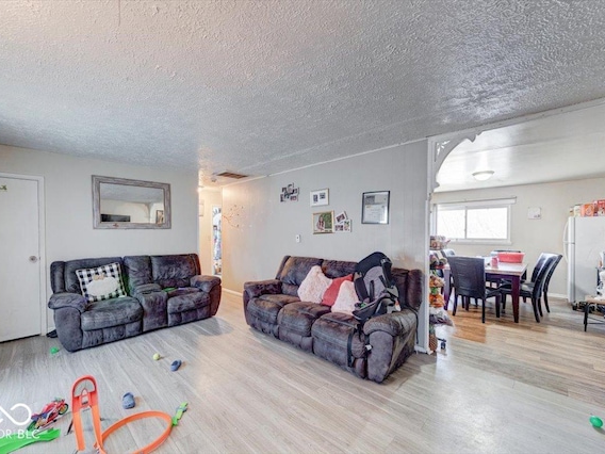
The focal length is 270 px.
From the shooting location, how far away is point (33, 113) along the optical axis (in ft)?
7.61

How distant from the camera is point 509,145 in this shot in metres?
3.32

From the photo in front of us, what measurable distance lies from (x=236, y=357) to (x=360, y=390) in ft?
4.32

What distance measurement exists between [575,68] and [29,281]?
5.81 m

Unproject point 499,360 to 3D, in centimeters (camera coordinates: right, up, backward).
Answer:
(201, -137, -280)

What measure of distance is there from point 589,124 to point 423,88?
2005mm

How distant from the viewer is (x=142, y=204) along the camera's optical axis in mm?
4314

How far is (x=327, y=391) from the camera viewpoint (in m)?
2.25

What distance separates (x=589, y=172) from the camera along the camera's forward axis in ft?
15.1

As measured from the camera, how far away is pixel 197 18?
1305 millimetres

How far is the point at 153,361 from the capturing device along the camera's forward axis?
2736 mm

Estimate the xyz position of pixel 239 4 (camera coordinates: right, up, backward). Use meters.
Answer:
(-0.30, 1.03, -1.23)

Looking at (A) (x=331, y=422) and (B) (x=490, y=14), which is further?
(A) (x=331, y=422)

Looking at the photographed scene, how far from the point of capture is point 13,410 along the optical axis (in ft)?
6.49

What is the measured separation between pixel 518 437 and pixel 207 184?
231 inches

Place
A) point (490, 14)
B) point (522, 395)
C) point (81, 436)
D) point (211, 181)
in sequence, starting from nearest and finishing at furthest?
point (490, 14), point (81, 436), point (522, 395), point (211, 181)

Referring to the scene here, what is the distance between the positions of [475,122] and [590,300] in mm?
2848

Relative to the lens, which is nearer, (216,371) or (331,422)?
(331,422)

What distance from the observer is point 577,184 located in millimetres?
5278

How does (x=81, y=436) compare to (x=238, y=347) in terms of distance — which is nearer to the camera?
(x=81, y=436)

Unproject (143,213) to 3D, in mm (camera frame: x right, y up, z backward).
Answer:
(-2611, 218, -4315)

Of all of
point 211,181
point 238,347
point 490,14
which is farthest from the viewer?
point 211,181

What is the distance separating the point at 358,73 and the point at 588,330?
4.50 meters
